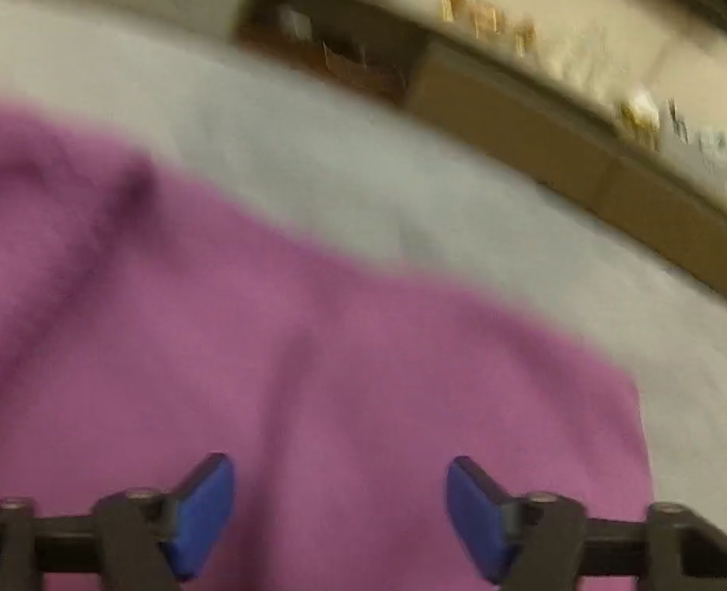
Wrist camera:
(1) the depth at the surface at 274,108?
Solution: ~39.1cm
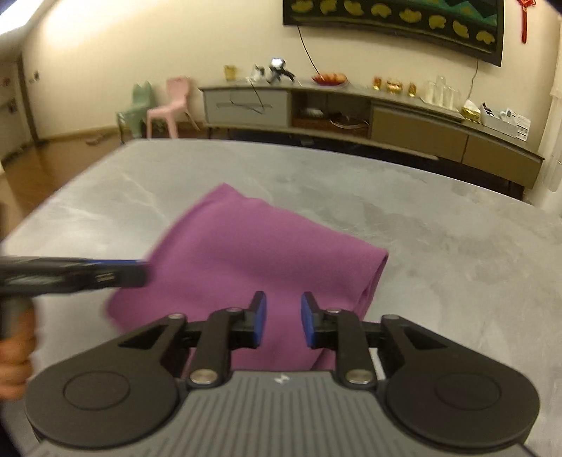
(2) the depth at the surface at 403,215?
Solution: ~34.9cm
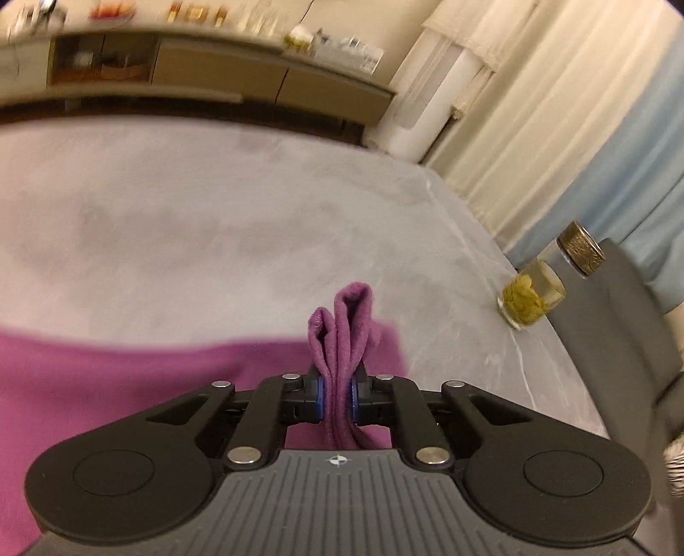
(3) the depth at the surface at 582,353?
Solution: ~57.2cm
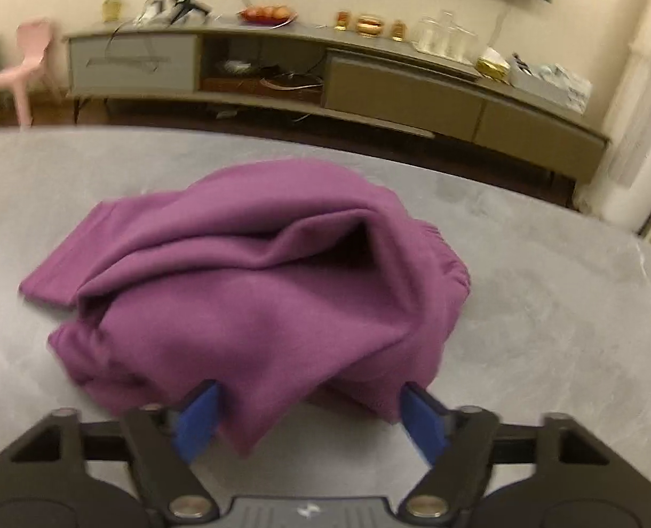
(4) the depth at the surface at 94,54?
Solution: ~123.0cm
